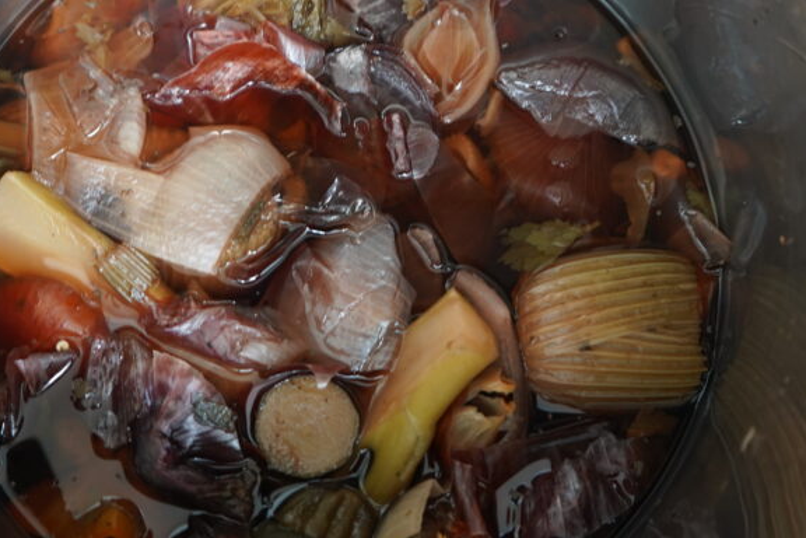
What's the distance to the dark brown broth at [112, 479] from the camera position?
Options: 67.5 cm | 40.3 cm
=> 40.3 cm
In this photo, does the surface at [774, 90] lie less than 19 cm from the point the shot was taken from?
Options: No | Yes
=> No
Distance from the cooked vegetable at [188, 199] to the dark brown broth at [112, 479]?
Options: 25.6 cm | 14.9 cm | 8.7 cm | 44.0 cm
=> 8.7 cm
